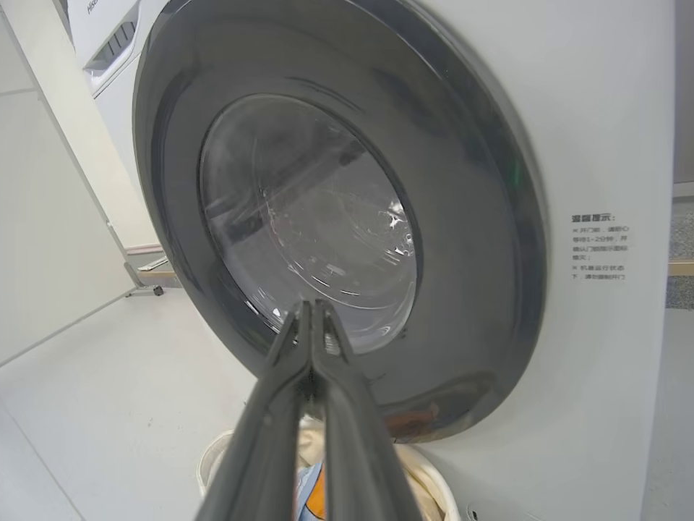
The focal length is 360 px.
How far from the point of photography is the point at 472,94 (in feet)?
0.69

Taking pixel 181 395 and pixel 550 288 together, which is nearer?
pixel 550 288

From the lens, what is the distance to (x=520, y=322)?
0.833 ft

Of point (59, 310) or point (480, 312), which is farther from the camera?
point (59, 310)

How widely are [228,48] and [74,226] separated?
2186mm

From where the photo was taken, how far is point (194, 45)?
0.31 meters

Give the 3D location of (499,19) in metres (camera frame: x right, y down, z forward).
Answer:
(0.089, -0.141, 0.214)

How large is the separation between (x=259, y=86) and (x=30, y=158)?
2197 mm

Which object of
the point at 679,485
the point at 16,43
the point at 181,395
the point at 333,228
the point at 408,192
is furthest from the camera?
the point at 16,43

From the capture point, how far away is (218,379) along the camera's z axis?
1100 millimetres

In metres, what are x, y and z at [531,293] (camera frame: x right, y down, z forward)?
(0.118, 0.021, 0.241)

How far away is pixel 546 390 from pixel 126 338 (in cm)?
178.6

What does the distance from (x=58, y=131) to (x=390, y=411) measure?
7.793ft

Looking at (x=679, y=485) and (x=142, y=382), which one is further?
(x=142, y=382)

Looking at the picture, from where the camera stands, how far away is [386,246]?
0.36 metres

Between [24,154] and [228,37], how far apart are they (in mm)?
2194

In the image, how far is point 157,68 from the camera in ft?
1.15

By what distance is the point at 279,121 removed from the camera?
1.128 feet

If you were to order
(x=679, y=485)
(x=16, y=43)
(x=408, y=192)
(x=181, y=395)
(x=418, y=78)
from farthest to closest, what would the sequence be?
1. (x=16, y=43)
2. (x=181, y=395)
3. (x=679, y=485)
4. (x=408, y=192)
5. (x=418, y=78)

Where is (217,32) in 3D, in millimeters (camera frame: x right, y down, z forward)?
(-108, -192, 287)

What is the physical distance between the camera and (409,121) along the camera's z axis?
23.5 cm

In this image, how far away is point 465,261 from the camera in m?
0.26

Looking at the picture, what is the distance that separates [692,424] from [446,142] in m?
0.69
